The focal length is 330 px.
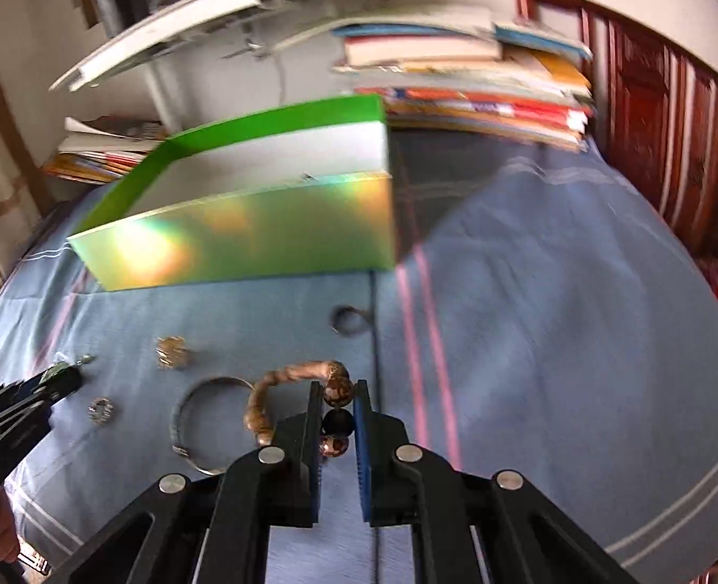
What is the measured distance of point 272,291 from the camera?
0.220 metres

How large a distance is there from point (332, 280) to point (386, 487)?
163mm

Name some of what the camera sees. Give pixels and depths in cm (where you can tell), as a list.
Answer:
- table [296,317]: 20.3 cm
- brown wooden bead bracelet [292,375]
- dark ring [348,320]
- dark cable [373,303]

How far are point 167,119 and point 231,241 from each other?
48.5 centimetres

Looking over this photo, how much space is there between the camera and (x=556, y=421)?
135 mm

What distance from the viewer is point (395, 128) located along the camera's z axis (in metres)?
0.361

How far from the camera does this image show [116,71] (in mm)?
257

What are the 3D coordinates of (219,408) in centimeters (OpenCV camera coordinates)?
(-7.8, 6.5, 16.4)

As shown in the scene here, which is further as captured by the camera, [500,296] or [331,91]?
[331,91]

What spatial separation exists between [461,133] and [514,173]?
112mm

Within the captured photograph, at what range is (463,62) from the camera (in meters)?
0.275

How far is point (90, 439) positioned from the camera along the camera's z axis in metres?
0.149

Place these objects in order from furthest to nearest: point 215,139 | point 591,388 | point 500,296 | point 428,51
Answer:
point 215,139
point 428,51
point 500,296
point 591,388

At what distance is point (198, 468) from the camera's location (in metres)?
0.138

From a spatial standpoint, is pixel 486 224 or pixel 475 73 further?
pixel 475 73

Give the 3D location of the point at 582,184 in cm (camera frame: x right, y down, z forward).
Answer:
(23.4, -11.5, 27.1)

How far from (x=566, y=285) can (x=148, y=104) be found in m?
0.761

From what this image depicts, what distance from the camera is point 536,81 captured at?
0.270 metres
